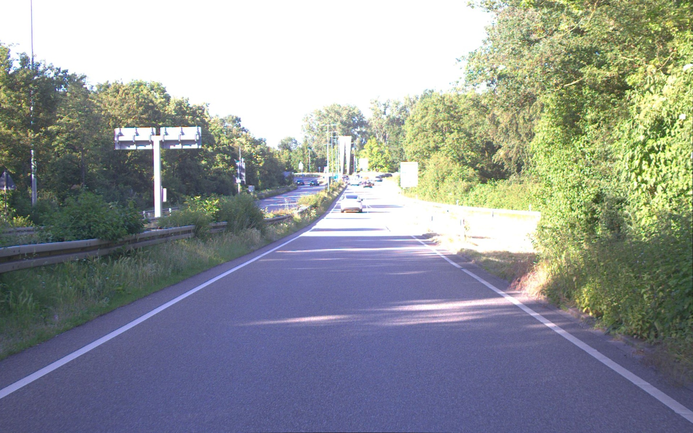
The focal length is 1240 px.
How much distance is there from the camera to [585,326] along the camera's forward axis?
15582 millimetres

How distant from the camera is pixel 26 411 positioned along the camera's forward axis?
8920 mm

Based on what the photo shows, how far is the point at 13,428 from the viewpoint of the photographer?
828 cm

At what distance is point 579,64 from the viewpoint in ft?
113

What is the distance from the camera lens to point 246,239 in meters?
38.0

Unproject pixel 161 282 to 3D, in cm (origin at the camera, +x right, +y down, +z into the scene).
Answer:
(-313, 119, 2117)

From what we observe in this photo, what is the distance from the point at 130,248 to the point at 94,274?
5.46 metres

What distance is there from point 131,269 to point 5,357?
7562mm

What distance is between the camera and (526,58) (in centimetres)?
2909

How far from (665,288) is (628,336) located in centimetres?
92

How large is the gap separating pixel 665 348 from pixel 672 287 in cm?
63

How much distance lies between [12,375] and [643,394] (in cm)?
535

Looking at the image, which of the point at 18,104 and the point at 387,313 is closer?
the point at 387,313

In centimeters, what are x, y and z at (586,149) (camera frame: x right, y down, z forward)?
(709, -181, 3623)

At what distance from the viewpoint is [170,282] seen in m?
21.5

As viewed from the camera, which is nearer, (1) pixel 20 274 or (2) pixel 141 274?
(1) pixel 20 274

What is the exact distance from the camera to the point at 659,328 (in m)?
12.7

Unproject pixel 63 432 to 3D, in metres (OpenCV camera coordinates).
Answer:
(-1.85, 1.44, 8.15)

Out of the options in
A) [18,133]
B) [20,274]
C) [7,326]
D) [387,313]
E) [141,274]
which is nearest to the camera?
[7,326]

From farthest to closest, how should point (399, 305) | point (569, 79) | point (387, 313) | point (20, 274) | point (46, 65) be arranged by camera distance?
1. point (46, 65)
2. point (569, 79)
3. point (399, 305)
4. point (387, 313)
5. point (20, 274)

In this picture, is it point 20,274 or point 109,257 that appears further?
point 109,257

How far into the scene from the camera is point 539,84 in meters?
33.7

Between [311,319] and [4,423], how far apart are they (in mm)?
7822
